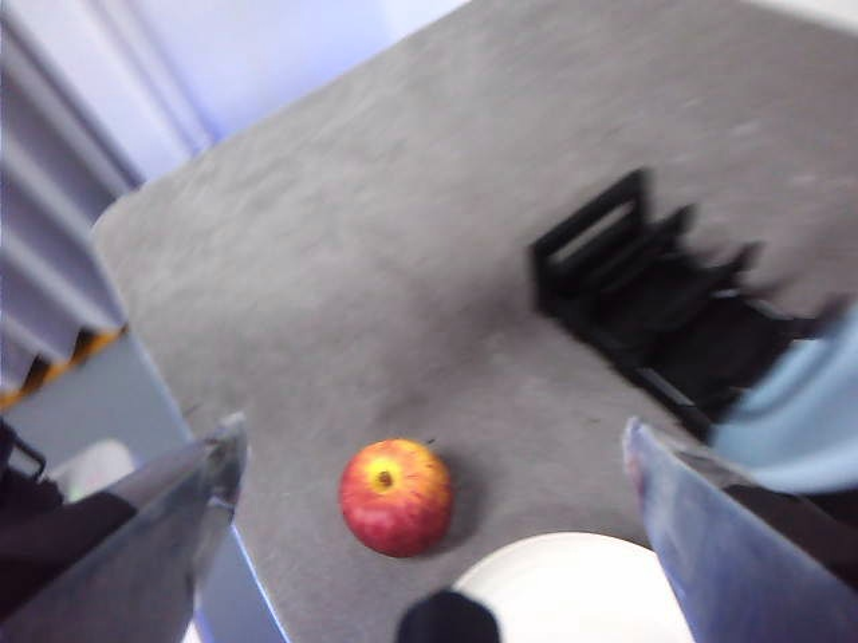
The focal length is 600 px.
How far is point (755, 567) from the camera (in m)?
0.085
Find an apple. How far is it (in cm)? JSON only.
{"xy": [397, 494], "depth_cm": 37.6}
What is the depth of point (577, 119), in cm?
64.0
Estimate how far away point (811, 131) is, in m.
0.567
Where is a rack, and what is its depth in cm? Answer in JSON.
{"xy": [658, 303], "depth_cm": 46.8}
